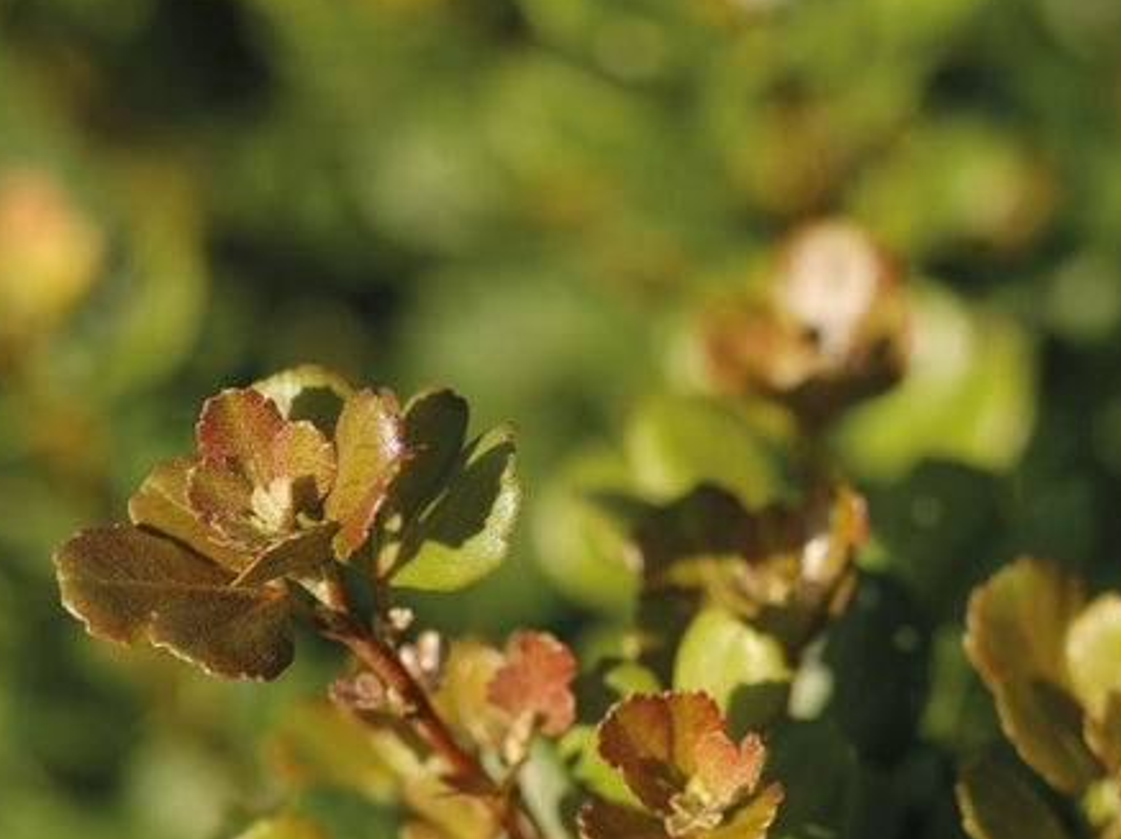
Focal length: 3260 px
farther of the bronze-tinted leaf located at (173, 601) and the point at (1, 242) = The point at (1, 242)
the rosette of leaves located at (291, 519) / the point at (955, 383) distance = 10.8 cm
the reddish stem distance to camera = 23.3 cm
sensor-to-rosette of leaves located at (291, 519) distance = 22.5 cm
